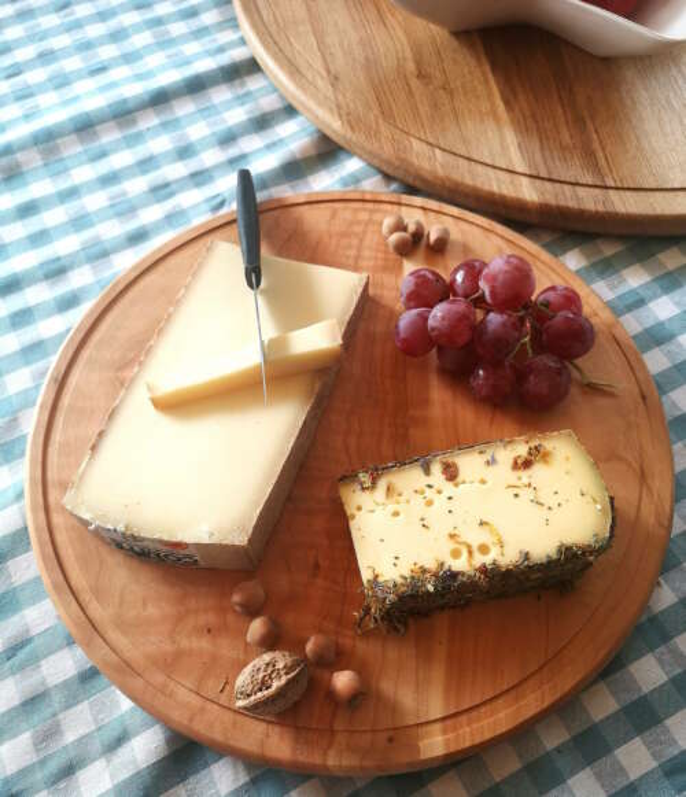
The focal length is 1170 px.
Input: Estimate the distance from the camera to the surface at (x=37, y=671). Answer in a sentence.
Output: The camera's distance to the surface at (x=37, y=671) comes out to 0.521 metres.
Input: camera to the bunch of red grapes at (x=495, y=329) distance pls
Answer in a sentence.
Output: The estimated depth of the bunch of red grapes at (x=495, y=329) from the camera is 0.516 metres.
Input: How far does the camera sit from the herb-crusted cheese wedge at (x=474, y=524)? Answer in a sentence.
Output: The camera's distance to the herb-crusted cheese wedge at (x=474, y=524) comes out to 0.477 metres.
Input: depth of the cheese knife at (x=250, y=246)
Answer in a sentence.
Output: Seen from the camera, the cheese knife at (x=250, y=246) lies at a depth of 0.545 metres.
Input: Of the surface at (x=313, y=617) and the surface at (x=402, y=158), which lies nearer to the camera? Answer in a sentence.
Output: Depth-wise, of the surface at (x=313, y=617) and the surface at (x=402, y=158), the nearer is the surface at (x=313, y=617).
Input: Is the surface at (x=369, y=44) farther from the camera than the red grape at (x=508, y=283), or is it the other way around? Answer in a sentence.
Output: Of the surface at (x=369, y=44) and the red grape at (x=508, y=283), the one with the larger depth is the surface at (x=369, y=44).
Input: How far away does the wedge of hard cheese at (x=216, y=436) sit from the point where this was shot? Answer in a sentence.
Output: The estimated depth of the wedge of hard cheese at (x=216, y=436) from the camera is 0.511 metres.
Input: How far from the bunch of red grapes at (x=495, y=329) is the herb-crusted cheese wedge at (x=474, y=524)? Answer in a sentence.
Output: Measured point to point, the herb-crusted cheese wedge at (x=474, y=524) and the bunch of red grapes at (x=495, y=329) are 0.092 metres apart.
